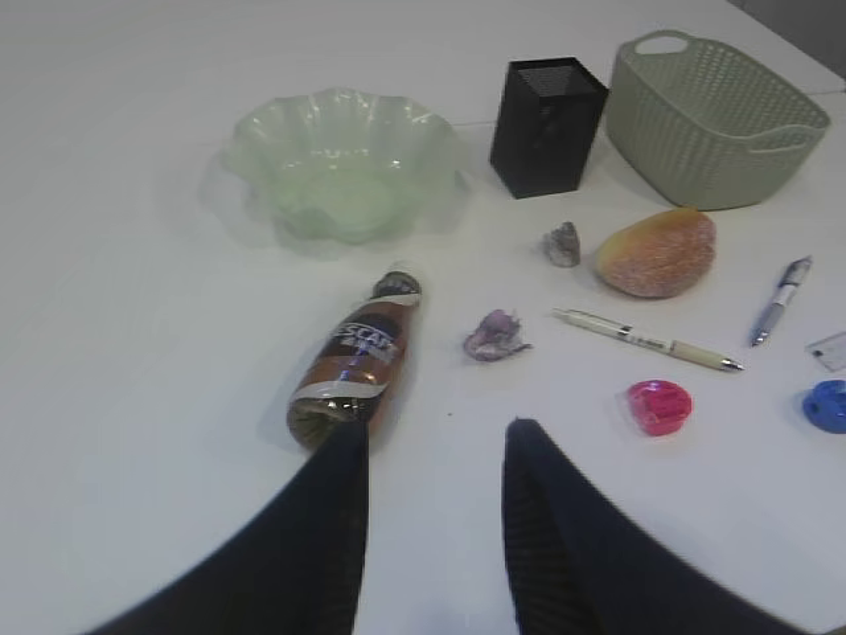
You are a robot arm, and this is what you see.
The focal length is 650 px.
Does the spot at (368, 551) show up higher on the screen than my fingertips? No
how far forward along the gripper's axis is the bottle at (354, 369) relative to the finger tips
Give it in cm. Approximately 25.9cm
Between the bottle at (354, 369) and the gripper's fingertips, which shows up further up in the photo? The bottle at (354, 369)
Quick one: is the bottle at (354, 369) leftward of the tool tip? Yes
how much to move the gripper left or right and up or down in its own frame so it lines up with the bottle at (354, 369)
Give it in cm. 4.7cm to the left, then 11.5cm down
